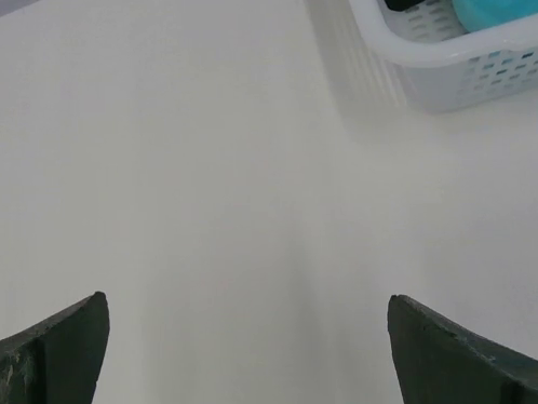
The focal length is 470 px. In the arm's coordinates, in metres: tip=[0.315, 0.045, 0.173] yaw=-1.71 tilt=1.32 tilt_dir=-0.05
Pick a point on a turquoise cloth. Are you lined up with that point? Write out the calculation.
Turquoise cloth: at (493, 0)
Spot straight below the gripper: (330, 378)
Offset right in the image ≈ 0.135 m
Offset up in the image ≈ 0.243 m
Image right, in the arm's axes = (cos(yaw), sin(yaw)) = (cos(-1.71), sin(-1.71)) = (-0.139, -0.990)
Image up, in the arm's axes = (-sin(yaw), cos(yaw)) = (0.990, -0.139)
Move = offset right × image right + offset up × image up = 0.135 × (-0.139, -0.990) + 0.243 × (0.990, -0.139) = (0.222, -0.167) m
New position = tip + move = (0.315, 0.045) + (0.222, -0.167) = (0.537, -0.122) m
Length of the move = √(0.222² + (-0.167)²) = 0.278 m
Lined up (within 0.02 m)? 0.278 ≥ 0.02, so no
